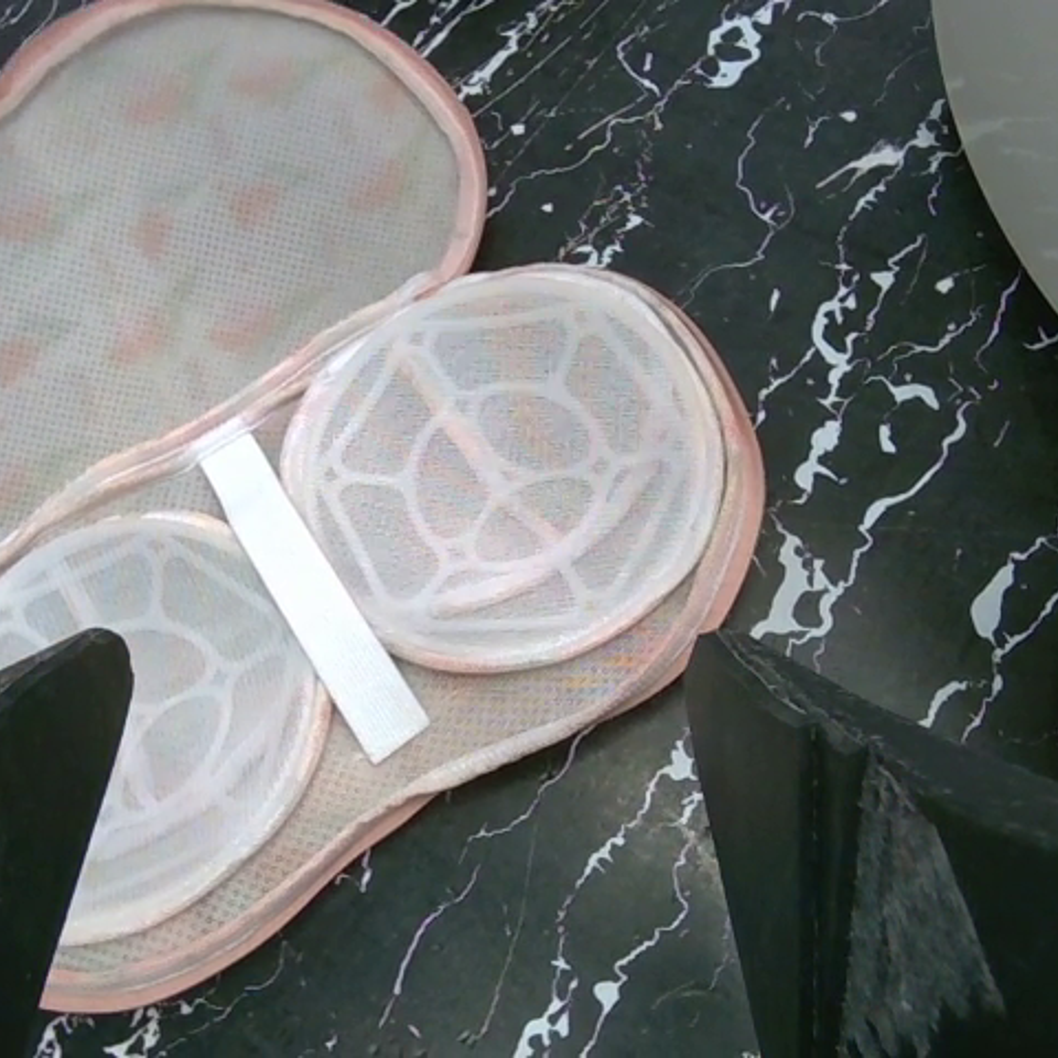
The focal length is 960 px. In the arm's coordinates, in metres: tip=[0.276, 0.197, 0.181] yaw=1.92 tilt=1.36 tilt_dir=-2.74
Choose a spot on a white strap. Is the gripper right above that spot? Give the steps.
White strap: pixel (362, 677)
Where the gripper would land: (544, 834)
Error right in the image: about -0.054 m
Error up in the image: about 0.048 m
Image right, in the arm's axes = (cos(yaw), sin(yaw)) = (cos(1.92), sin(1.92)) = (-0.342, 0.940)
Image up, in the arm's axes = (-sin(yaw), cos(yaw)) = (-0.940, -0.342)
Move = error right * image right + error up * image up = -0.054 * (-0.342, 0.940) + 0.048 * (-0.940, -0.342) = (-0.027, -0.067) m
Goal = tip + move = (0.276, 0.197) + (-0.027, -0.067) = (0.249, 0.130) m
Length of the move = sqrt((-0.027)^2 + (-0.067)^2) = 0.072 m
Lined up (within 0.02 m)? 0.072 >= 0.02, so no
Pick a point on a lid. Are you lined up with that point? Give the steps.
Lid: pixel (18, 318)
Where the gripper would land: (544, 834)
Error right in the image: about -0.202 m
Error up in the image: about 0.209 m
Image right, in the arm's axes = (cos(yaw), sin(yaw)) = (cos(1.92), sin(1.92)) = (-0.342, 0.940)
Image up, in the arm's axes = (-sin(yaw), cos(yaw)) = (-0.940, -0.342)
Move = error right * image right + error up * image up = -0.202 * (-0.342, 0.940) + 0.209 * (-0.940, -0.342) = (-0.127, -0.261) m
Goal = tip + move = (0.276, 0.197) + (-0.127, -0.261) = (0.149, -0.064) m
Length of the move = sqrt((-0.127)^2 + (-0.261)^2) = 0.290 m
Lined up (within 0.02 m)? 0.290 >= 0.02, so no
